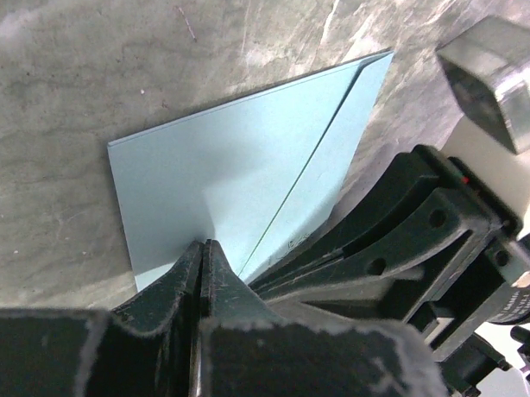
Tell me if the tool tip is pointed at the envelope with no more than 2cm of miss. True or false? False
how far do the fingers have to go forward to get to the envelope 0.9cm
